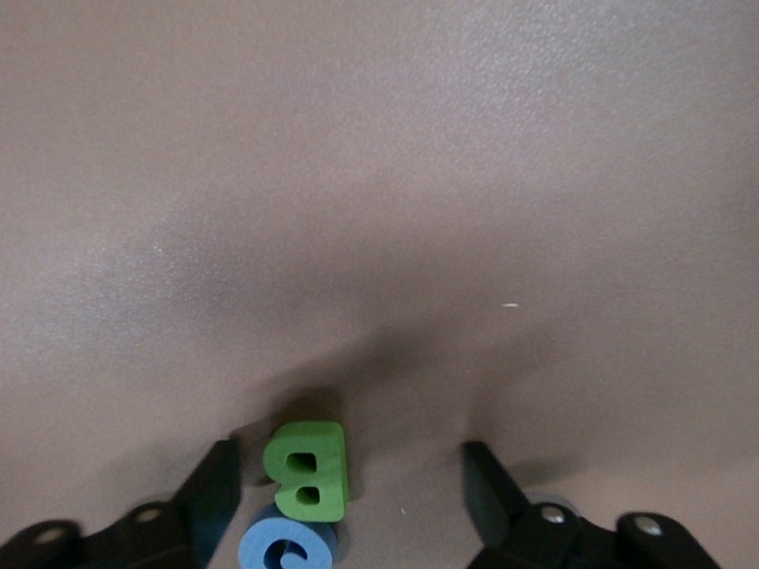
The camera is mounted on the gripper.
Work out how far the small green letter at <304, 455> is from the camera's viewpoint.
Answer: 14.6 cm
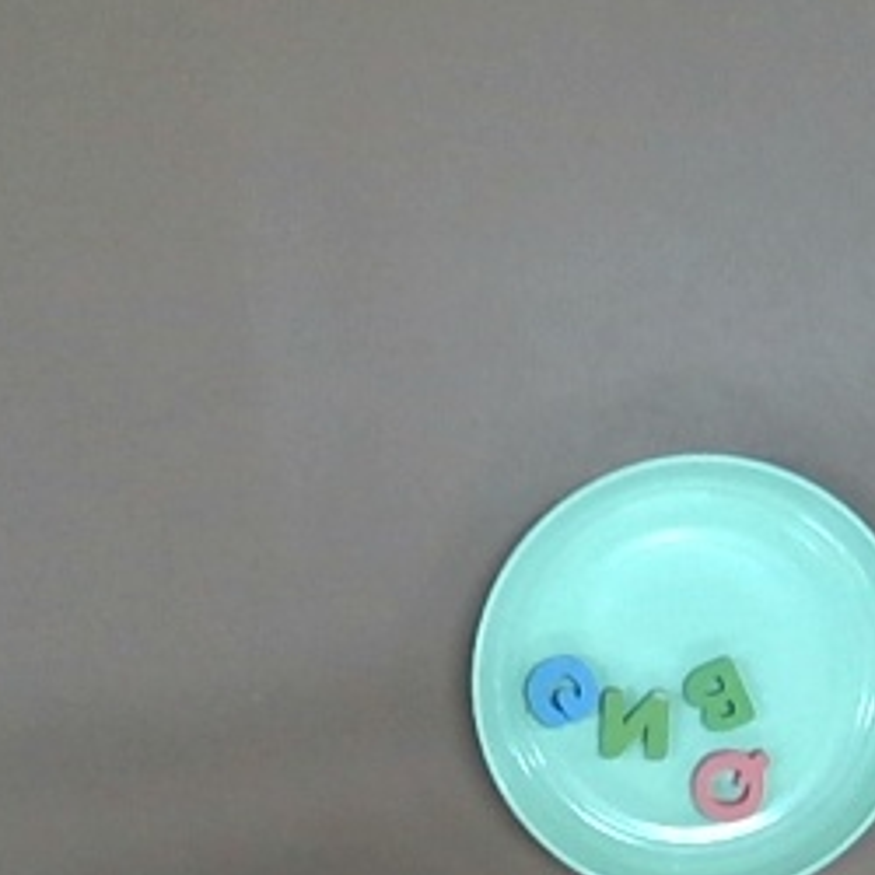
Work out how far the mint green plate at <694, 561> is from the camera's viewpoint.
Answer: 60.8 cm
